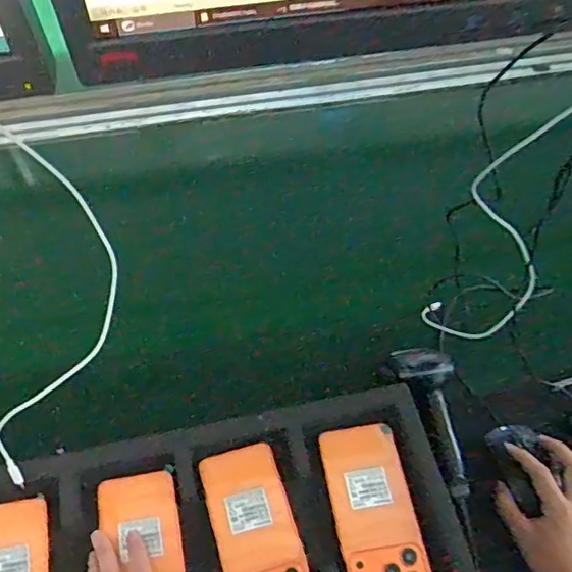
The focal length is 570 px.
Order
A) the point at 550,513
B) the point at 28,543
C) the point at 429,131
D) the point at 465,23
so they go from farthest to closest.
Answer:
the point at 429,131 > the point at 550,513 > the point at 28,543 > the point at 465,23

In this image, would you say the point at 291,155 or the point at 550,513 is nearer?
the point at 550,513

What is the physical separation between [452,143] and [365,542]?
0.453m

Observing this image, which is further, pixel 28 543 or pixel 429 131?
pixel 429 131

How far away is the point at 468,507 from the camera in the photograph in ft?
1.998

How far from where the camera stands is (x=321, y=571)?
52.2 centimetres

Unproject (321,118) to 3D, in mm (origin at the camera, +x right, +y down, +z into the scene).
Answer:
(49, -240, 849)

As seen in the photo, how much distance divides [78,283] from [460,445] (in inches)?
19.29

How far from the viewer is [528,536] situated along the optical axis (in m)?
0.596

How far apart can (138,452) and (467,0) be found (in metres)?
0.468

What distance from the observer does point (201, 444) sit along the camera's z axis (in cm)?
56.6

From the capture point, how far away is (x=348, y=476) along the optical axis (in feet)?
1.856

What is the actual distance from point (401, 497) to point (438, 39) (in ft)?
1.319

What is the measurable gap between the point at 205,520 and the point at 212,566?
0.134 ft

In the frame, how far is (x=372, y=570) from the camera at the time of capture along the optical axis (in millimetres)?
524

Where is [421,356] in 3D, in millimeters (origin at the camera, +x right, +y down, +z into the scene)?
(146, 78, 639)

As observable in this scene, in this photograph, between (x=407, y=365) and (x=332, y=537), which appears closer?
(x=332, y=537)

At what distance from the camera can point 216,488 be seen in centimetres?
55.0

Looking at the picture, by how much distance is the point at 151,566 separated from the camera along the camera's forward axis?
1.627ft

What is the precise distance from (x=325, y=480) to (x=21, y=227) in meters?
0.467

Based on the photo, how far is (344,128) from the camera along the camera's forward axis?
2.718 ft

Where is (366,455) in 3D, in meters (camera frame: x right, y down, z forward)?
(0.079, 0.169, 0.572)

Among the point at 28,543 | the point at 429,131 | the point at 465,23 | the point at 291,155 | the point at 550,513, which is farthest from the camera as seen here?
the point at 291,155
